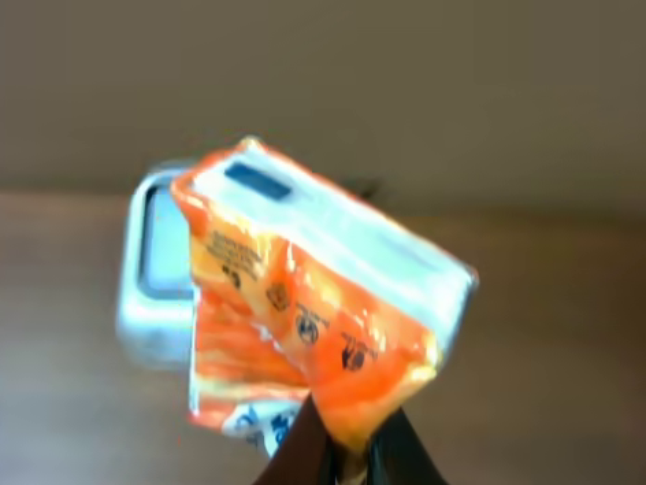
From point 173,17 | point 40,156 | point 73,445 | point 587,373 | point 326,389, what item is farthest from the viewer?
point 40,156

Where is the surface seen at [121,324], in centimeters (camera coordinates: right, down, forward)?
(-13.1, 5.3, 29.7)

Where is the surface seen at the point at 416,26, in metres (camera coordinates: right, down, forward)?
(0.058, -0.133, 0.270)

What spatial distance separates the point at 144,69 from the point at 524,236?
34.5cm

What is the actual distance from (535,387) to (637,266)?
164 mm

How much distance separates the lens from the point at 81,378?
33.5 centimetres

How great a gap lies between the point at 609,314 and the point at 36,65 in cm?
48.3

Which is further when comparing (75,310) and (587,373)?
(75,310)

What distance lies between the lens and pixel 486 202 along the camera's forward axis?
1.303 ft

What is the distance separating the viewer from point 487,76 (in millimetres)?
293

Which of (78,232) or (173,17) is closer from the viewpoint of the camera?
(173,17)

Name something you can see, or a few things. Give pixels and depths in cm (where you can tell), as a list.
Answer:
- scanner [159,277]: 30.1 cm
- packet [315,299]

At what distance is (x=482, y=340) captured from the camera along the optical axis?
35.0 cm

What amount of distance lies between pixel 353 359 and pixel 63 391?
0.335 m

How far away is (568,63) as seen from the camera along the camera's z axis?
0.279 metres

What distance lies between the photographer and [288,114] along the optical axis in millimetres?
336

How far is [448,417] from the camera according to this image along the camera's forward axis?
31.7cm

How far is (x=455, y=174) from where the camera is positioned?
14.67 inches
